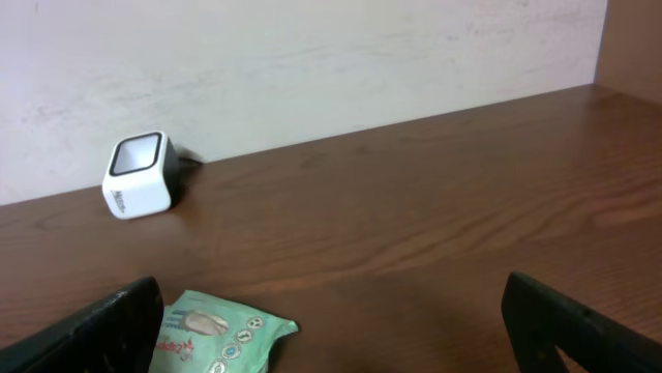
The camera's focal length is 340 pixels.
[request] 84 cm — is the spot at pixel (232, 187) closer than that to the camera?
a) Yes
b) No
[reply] a) Yes
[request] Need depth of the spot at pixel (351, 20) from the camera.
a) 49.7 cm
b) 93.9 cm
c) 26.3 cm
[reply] a) 49.7 cm
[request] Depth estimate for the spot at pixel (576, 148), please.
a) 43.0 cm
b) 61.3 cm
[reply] a) 43.0 cm
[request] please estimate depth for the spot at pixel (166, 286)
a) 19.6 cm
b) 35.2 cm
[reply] b) 35.2 cm
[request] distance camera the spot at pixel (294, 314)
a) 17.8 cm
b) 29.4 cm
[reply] b) 29.4 cm
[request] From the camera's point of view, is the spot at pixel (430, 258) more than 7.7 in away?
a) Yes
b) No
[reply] a) Yes
